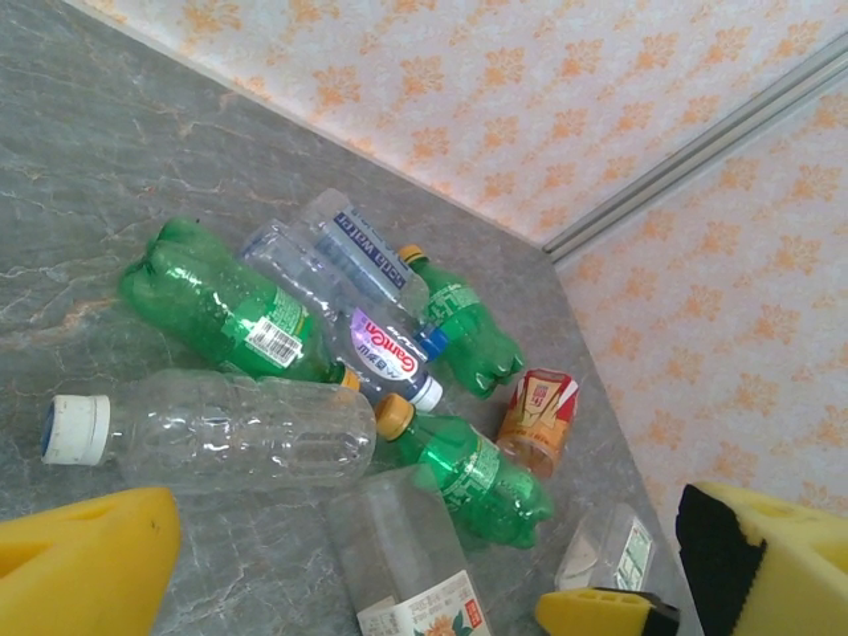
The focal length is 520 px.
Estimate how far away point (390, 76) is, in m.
0.563
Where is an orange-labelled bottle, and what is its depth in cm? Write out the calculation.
Pixel: (538, 418)
Endpoints: (507, 411), (568, 431)
Size in the image = √((568 - 507)² + (431 - 411)²) = 64 px
True size ≈ 5.7 cm
Depth = focal length · true size / size in the image = 520 · 5.7 / 64 = 46.3 cm
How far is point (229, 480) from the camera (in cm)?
25.9
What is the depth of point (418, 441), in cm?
36.7
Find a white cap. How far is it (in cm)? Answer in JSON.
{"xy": [81, 431], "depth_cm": 22.6}
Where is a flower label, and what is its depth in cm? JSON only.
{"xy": [431, 611], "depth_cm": 28.7}
